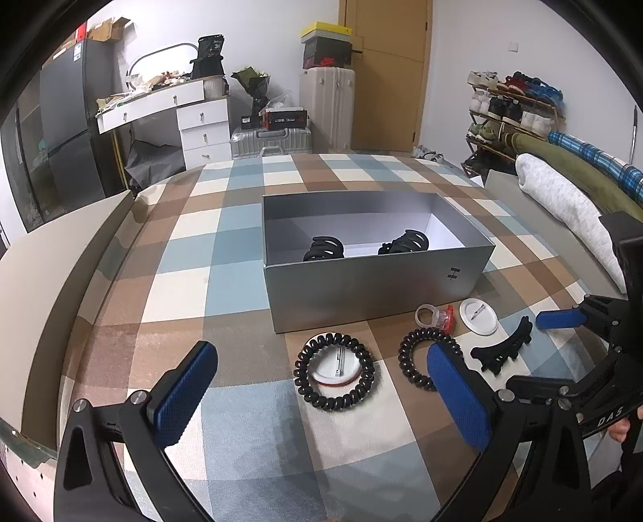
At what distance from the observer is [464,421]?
6.5 cm

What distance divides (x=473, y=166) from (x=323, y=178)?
5.047 ft

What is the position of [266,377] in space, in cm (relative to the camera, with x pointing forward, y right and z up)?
(15.0, -3.6, -6.8)

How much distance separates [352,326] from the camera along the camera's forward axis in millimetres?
184

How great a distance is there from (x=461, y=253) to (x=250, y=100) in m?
1.995

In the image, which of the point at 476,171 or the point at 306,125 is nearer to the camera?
the point at 306,125

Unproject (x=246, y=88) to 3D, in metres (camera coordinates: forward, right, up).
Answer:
(1.339, -0.539, 1.330)

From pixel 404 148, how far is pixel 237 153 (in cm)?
169.0

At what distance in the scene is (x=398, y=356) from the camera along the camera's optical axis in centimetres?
16.0

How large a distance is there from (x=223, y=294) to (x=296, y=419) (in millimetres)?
121

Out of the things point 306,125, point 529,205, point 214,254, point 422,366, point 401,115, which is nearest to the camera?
point 422,366

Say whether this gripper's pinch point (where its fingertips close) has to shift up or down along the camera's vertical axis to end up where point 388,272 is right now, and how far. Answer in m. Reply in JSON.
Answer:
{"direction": "up", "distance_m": 0.036}

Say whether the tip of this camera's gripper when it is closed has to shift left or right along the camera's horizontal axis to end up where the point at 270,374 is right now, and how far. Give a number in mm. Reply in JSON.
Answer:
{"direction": "left", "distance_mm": 34}

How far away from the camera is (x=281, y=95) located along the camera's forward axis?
1340 mm

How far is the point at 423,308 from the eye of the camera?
0.641 feet

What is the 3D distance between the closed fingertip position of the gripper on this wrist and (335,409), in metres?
0.047

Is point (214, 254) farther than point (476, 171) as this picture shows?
No

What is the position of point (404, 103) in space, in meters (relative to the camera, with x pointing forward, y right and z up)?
(1.816, 0.770, 1.601)

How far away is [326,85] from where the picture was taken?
1.222 metres

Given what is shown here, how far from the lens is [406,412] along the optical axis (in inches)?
5.27

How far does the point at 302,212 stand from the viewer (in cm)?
21.9

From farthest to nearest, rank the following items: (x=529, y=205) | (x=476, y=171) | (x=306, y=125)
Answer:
(x=476, y=171), (x=306, y=125), (x=529, y=205)

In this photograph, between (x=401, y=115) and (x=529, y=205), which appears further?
(x=401, y=115)

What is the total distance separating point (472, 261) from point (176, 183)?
47.4 centimetres

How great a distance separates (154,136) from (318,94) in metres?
1.361

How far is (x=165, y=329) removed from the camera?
16.9cm

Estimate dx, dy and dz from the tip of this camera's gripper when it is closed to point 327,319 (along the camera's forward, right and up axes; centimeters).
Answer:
(4.6, 0.5, 0.2)
